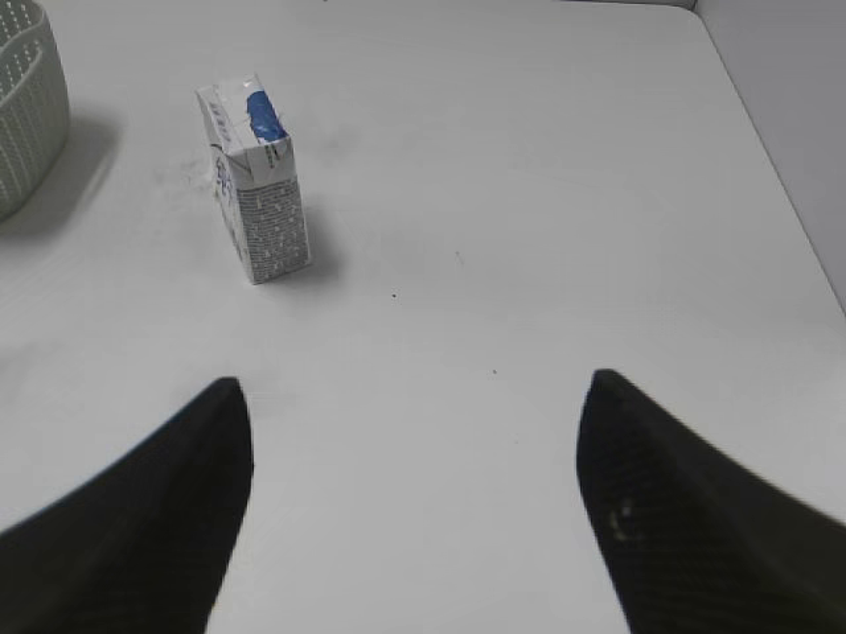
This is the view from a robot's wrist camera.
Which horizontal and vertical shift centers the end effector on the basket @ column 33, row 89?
left 23.0 centimeters; up 2.1 centimeters
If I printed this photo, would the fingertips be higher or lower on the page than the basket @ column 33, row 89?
lower
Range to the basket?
roughly 40.0 centimeters
